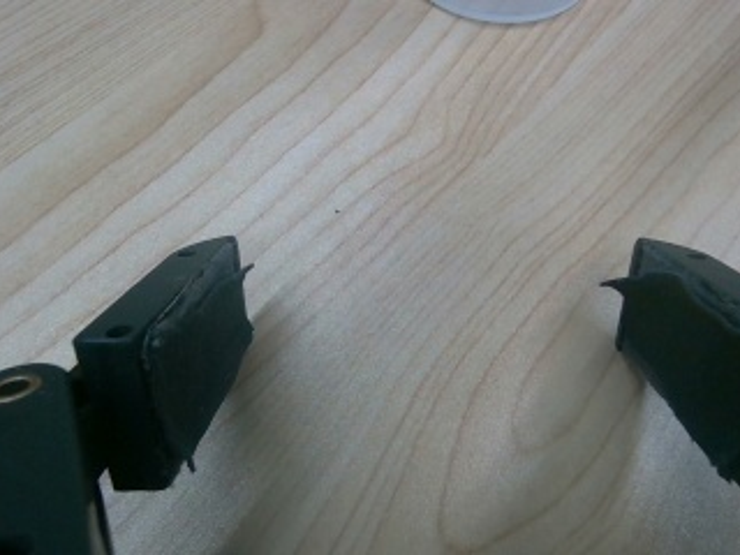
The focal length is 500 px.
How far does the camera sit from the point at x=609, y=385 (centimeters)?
About 9.6 centimeters

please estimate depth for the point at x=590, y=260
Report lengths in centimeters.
About 10.8 centimeters

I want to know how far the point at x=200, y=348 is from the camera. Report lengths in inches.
About 3.0 inches

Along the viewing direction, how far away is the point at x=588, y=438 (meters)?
About 0.092 meters

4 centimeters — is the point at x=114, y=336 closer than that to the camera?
No

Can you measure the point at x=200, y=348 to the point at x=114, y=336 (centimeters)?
About 1.4 centimeters

